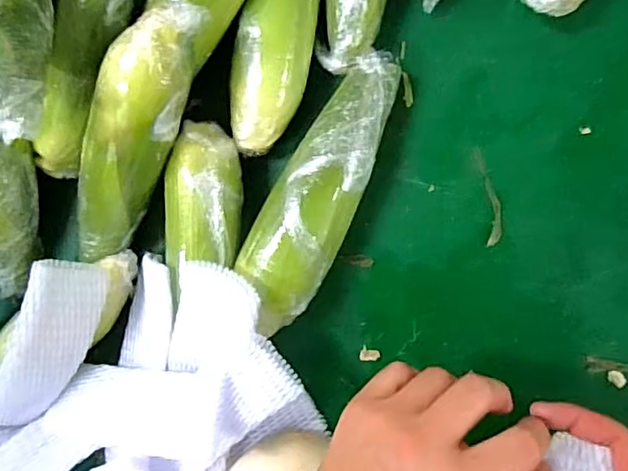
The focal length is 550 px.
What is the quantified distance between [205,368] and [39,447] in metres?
0.181

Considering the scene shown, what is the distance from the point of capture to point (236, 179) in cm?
44.1

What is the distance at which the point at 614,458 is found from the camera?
0.984ft

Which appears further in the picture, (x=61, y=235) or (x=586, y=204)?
(x=61, y=235)

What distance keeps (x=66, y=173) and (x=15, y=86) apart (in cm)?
14.5

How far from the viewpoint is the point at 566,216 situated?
0.442 metres

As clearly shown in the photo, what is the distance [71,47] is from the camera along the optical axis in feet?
1.336

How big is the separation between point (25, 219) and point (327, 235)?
0.262m

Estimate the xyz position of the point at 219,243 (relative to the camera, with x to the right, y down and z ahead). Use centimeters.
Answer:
(-7.5, 0.6, 43.1)

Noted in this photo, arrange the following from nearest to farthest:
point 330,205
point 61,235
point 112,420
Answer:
point 330,205, point 112,420, point 61,235

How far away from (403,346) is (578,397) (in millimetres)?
136

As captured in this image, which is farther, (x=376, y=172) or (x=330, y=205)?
(x=376, y=172)

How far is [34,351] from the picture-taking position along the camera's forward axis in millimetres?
409

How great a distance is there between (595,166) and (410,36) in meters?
0.177

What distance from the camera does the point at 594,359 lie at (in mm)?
445

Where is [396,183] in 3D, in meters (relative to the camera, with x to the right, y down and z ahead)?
(0.068, -0.043, 0.462)

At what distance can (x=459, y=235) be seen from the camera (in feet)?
1.505

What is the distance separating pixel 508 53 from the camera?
44.6 cm

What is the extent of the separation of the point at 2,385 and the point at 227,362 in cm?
18.2

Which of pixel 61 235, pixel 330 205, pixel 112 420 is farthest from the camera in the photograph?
pixel 61 235

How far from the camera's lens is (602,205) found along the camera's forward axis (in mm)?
442

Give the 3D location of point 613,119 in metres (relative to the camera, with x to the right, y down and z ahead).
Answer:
(0.231, -0.090, 0.440)

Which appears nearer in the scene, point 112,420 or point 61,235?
point 112,420
